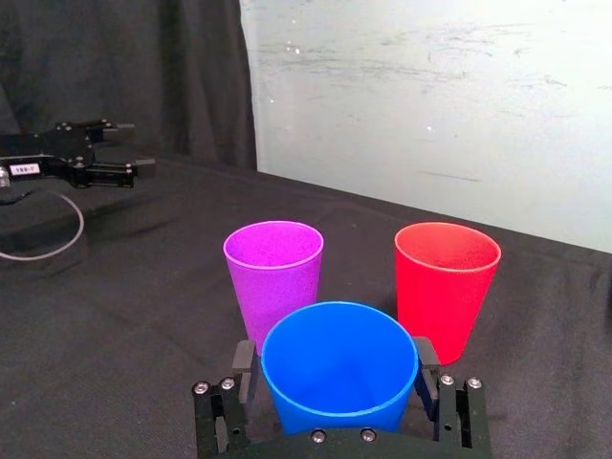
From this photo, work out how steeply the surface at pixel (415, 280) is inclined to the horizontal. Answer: 82°
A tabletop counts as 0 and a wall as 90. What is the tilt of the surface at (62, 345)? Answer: 0°
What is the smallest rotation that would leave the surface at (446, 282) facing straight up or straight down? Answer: 82°
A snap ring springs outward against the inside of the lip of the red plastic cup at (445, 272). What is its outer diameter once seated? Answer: 6.2 cm
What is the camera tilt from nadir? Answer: 64°
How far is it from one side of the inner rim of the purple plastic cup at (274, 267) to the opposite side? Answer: 6.0 cm
